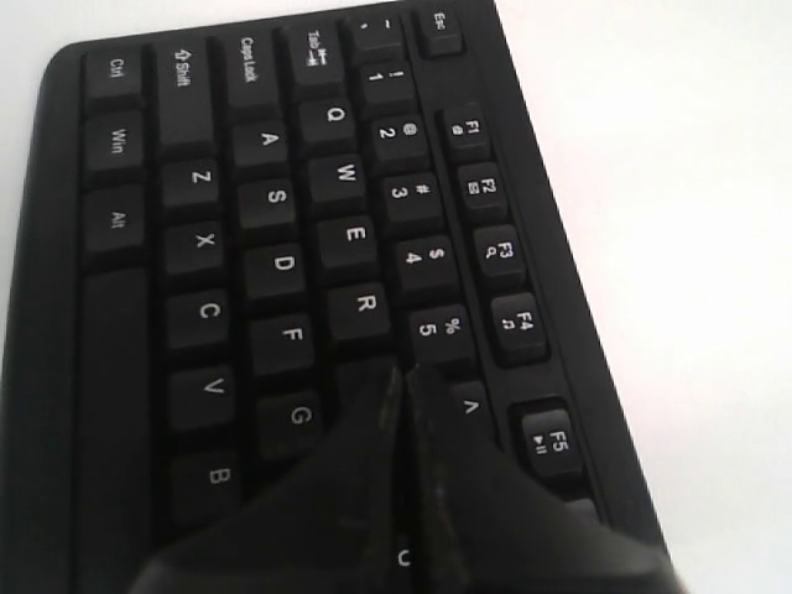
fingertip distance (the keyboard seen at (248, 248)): 0.067 m
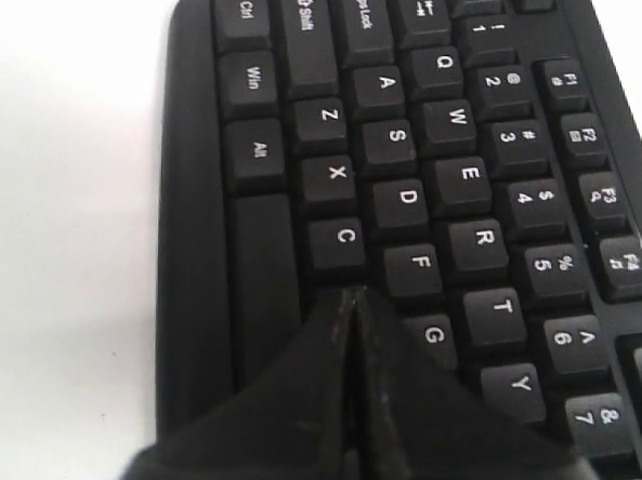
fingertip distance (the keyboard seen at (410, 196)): 0.050 m
